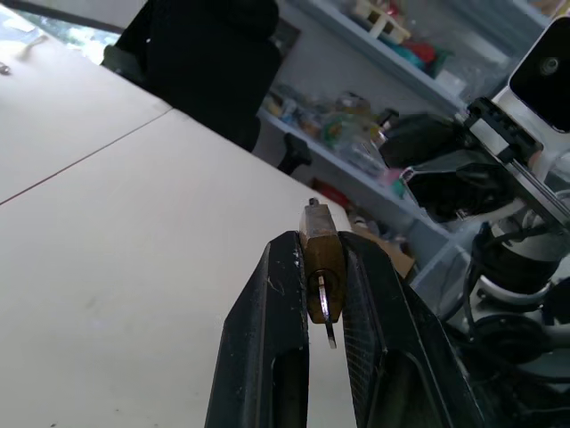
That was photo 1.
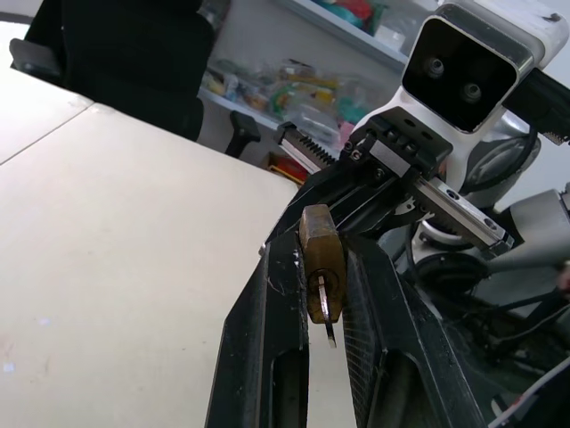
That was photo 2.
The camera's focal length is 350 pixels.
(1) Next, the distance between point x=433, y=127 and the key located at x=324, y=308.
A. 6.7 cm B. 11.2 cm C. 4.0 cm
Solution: B
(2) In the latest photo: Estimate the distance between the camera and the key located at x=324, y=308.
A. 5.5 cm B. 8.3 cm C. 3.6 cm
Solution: B
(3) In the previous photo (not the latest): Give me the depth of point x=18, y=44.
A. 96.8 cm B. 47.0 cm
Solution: B
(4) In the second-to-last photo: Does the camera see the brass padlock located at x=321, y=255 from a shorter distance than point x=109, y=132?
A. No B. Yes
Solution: B
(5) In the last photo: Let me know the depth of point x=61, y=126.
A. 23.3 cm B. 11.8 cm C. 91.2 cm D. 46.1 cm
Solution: D
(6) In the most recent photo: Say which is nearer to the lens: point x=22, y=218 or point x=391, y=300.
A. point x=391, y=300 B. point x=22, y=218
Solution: A
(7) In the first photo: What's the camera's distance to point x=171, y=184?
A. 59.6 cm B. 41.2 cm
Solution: B
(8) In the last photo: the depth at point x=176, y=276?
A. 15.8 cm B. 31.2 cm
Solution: B
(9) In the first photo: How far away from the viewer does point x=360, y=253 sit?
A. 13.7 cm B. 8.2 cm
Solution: B
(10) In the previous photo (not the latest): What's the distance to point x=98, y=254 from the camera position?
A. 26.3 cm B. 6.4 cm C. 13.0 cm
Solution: A
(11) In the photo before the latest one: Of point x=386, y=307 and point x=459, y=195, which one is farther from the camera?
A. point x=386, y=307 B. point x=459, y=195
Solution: B
